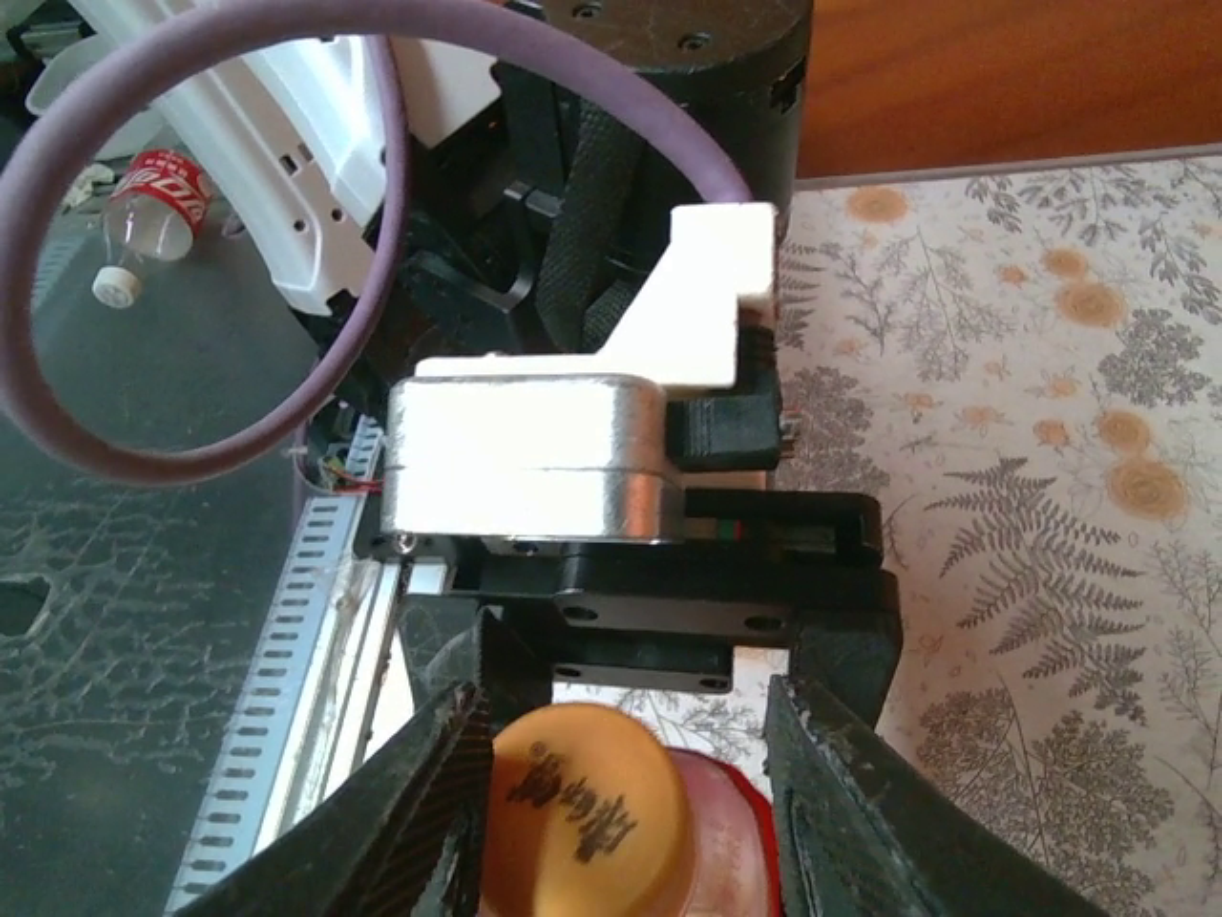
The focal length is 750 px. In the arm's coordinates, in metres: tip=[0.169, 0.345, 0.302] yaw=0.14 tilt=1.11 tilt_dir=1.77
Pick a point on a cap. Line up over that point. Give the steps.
Cap: pixel (592, 835)
Where the gripper would land: (629, 714)
Offset right in the picture ≈ -0.004 m
Offset up in the picture ≈ -0.015 m
Picture right, in the arm's axes = (cos(yaw), sin(yaw)) = (cos(0.14), sin(0.14)) = (0.990, 0.140)
Picture up, in the arm's axes = (-sin(yaw), cos(yaw)) = (-0.140, 0.990)
Move = offset right × picture right + offset up × picture up = -0.004 × (0.990, 0.140) + (-0.015) × (-0.140, 0.990) = (-0.002, -0.015) m
New position = tip + move = (0.169, 0.345) + (-0.002, -0.015) = (0.167, 0.330) m
Distance to move = √((-0.002)² + (-0.015)²) = 0.015 m
Lined up to begin with (within 0.02 m)? 0.015 < 0.02, so yes
